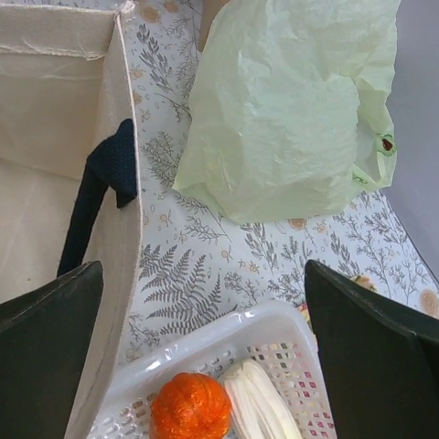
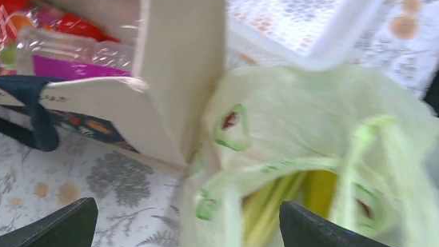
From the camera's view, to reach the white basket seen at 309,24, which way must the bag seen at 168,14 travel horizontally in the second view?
right
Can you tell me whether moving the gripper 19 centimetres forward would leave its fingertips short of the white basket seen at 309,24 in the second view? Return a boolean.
True
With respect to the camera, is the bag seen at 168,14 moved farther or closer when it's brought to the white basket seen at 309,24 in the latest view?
farther
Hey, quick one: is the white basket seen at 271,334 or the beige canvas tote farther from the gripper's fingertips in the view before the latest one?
white basket
